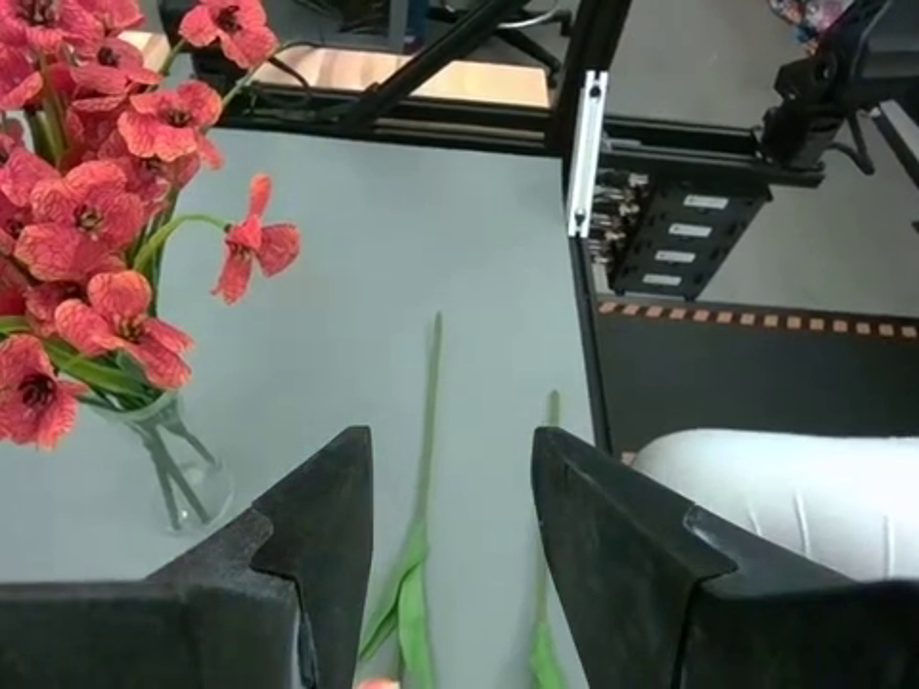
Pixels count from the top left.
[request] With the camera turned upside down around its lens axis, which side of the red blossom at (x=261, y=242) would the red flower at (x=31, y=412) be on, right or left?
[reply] Right
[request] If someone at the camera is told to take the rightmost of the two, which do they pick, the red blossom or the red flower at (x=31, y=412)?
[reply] The red blossom
